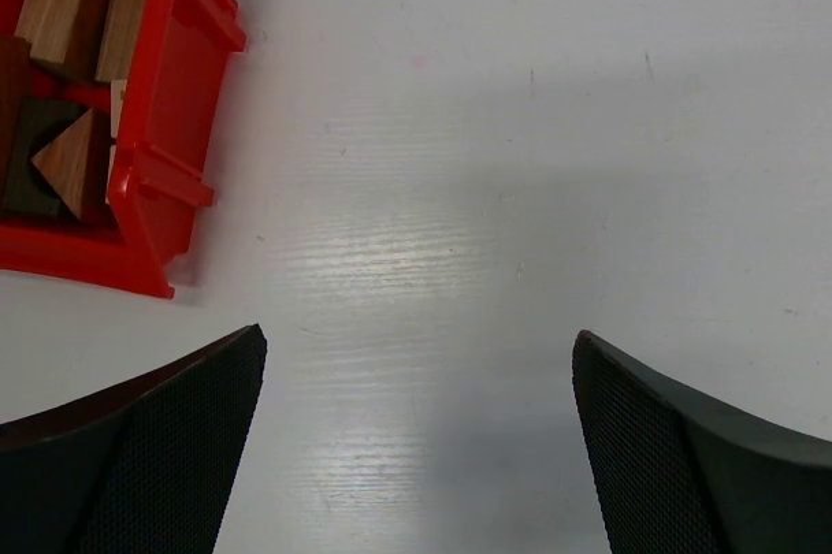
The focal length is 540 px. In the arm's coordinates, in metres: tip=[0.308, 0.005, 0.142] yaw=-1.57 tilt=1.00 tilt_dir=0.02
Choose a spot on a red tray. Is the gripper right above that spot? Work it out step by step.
Red tray: pixel (189, 34)
Spot straight below the gripper: (436, 338)
Gap right in the image ≈ -0.119 m
Gap up in the image ≈ 0.144 m
Image right, in the arm's axes = (cos(yaw), sin(yaw)) = (cos(-1.57), sin(-1.57)) = (0.001, -1.000)
Image up, in the arm's axes = (-sin(yaw), cos(yaw)) = (1.000, 0.001)
Move = gap right × image right + gap up × image up = -0.119 × (0.001, -1.000) + 0.144 × (1.000, 0.001) = (0.144, 0.119) m
Goal = tip + move = (0.308, 0.005) + (0.144, 0.119) = (0.452, 0.124) m
Length of the move = √(0.144² + 0.119²) = 0.187 m
Lined up (within 0.02 m)? 0.187 ≥ 0.02, so no
